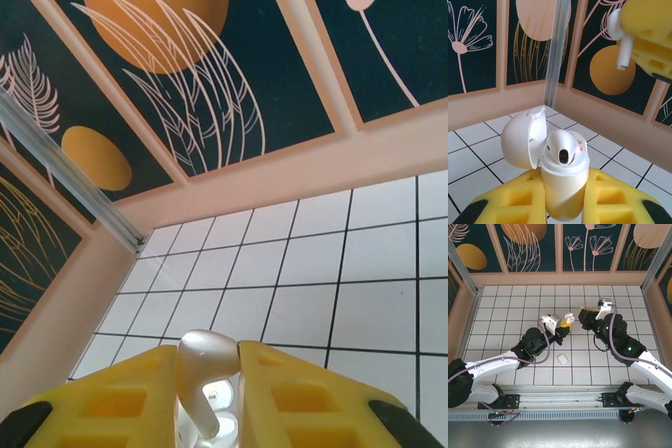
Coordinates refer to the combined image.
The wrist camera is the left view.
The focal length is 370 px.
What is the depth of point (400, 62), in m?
0.478
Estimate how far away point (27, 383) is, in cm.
73.2
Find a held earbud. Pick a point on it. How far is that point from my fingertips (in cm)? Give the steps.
Where the fingertips would meet: pixel (208, 363), depth ≈ 9.3 cm
Held earbud: pixel (202, 359), depth ≈ 9.1 cm
Forward = object depth − fingertip depth = 9.1 − 9.3 = -0.2 cm
Right of the fingertips ≈ -0.1 cm
Down from the fingertips ≈ -0.2 cm
Total distance = √(forward² + right² + down²) = √((-0.2)² + (-0.1)² + (-0.2)²) = 0.3 cm
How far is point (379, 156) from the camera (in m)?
0.586
